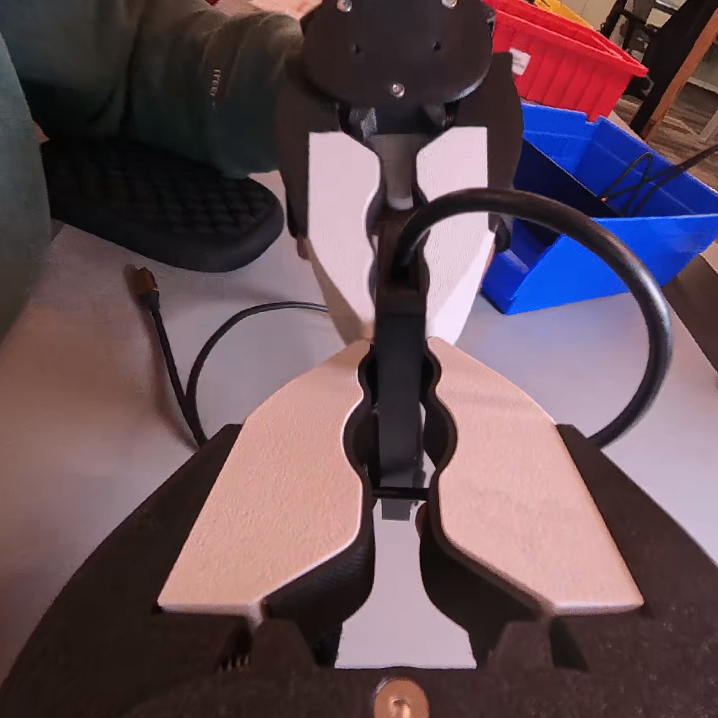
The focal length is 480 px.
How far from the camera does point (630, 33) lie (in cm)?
334.7

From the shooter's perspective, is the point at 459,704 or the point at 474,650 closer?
the point at 459,704

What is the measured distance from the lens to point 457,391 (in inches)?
4.07

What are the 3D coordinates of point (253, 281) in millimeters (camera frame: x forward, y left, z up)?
(354, 74, 55)

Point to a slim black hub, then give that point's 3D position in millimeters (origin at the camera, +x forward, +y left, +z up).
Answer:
(396, 417), at (118, -10, -15)

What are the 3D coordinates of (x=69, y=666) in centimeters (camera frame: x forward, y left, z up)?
(5.9, 3.4, -3.7)

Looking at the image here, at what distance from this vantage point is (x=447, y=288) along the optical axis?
167mm

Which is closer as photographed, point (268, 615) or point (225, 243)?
point (268, 615)

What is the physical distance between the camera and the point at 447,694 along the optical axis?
0.160 ft

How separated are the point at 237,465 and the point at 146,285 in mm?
259

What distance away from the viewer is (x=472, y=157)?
6.87 inches

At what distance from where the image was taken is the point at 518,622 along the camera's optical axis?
0.060 m

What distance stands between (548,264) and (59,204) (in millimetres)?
346

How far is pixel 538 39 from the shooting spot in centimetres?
76.8

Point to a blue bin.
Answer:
[600,209]

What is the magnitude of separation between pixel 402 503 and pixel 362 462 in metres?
0.038

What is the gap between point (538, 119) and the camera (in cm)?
51.4

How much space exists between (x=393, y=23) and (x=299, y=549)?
194mm

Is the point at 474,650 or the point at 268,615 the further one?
the point at 474,650
